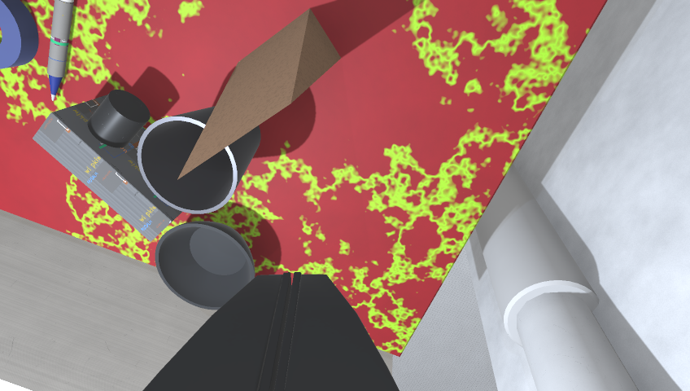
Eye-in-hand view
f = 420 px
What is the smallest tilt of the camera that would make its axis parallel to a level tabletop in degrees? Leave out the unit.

64

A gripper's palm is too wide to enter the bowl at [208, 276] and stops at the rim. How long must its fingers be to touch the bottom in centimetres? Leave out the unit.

3

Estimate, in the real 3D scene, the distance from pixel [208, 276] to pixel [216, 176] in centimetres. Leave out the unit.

14

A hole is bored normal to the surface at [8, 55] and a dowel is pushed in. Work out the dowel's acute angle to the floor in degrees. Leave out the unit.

90

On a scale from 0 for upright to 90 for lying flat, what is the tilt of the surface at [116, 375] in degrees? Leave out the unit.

0

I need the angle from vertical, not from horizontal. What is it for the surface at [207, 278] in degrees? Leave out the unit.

32

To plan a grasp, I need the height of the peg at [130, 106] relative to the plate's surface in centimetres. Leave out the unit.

3

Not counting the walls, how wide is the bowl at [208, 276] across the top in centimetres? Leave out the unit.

9

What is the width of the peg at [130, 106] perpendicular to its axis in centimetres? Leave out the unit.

3

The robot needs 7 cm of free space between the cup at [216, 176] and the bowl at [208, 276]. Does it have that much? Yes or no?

No

